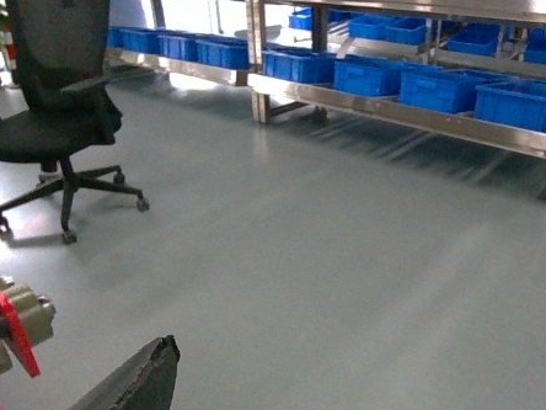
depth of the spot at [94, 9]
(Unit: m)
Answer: 2.235 metres
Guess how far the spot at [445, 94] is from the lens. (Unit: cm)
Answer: 238.5 centimetres
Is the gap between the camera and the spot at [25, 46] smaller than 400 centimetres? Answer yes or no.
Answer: Yes
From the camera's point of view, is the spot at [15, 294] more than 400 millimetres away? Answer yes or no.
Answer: Yes
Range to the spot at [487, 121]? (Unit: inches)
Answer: 88.4 inches
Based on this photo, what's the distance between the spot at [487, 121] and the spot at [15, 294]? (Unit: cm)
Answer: 218.4 centimetres
